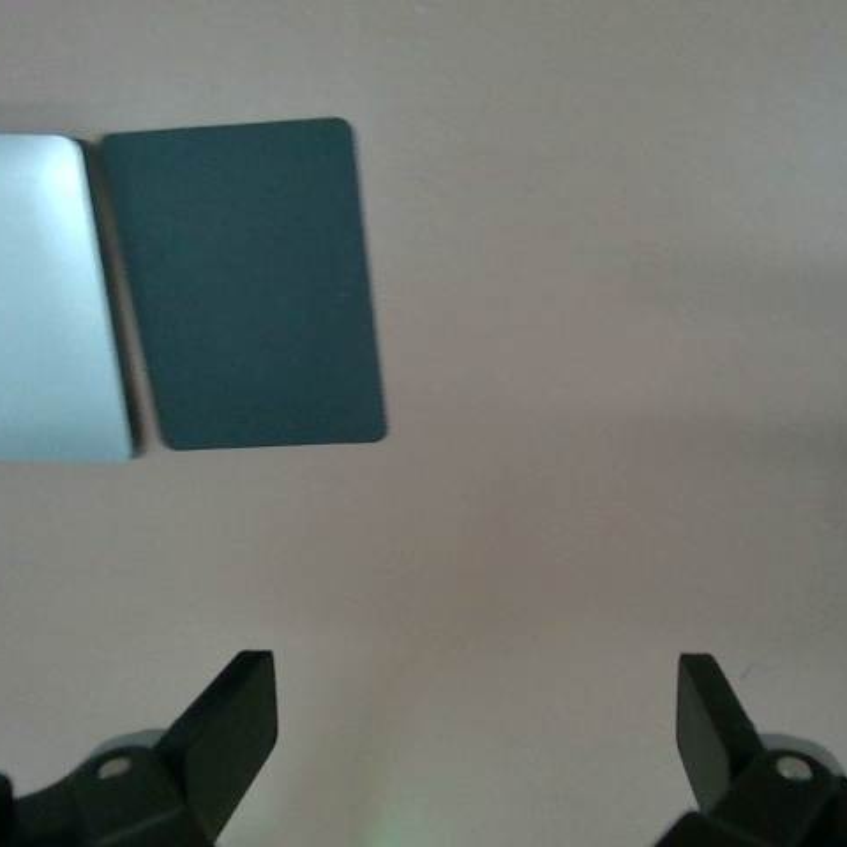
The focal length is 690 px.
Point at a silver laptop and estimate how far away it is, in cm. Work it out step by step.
Position in the image: (37, 392)
Edges: (40, 136), (40, 459)
Size in pixels = 459 - 136 = 323 px
Physical size: about 21.5 cm
Distance = focal length * physical size / size in pixels = 690 * 21.5 / 323 = 45.9 cm
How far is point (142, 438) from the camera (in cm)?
48.0
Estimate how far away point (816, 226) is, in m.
0.427
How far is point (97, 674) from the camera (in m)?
0.541
